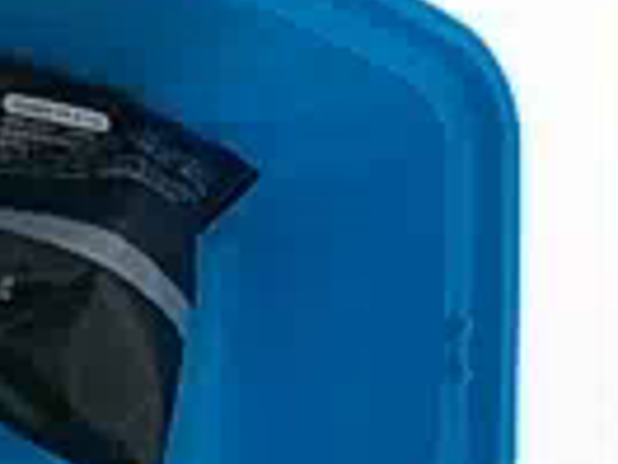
Can you tell if the surface at (554,236) is closer to the camera than the black packet located at (58,246)? Yes or no?
No.

please estimate depth for the surface at (484,236)
Use m. Roughly is fine. Tell me briefly.
I'd estimate 0.22 m.

Estimate the true distance between the surface at (241,189) and the black packet located at (58,246). Use m. Roughly is fine. Tell me briefly.
I'd say 0.06 m.

How far from the camera would you say the surface at (367,152) is? Use m. Roughly is fine. Tell me briefly.
Around 0.22 m.

From the camera, how far is the surface at (269,438)? Use m. Roughly is fine. Tell me briefly.
I'd estimate 0.24 m.

Depth reading at the surface at (545,381)? Use m. Roughly is fine. Tell me briefly.
Somewhere near 0.33 m.

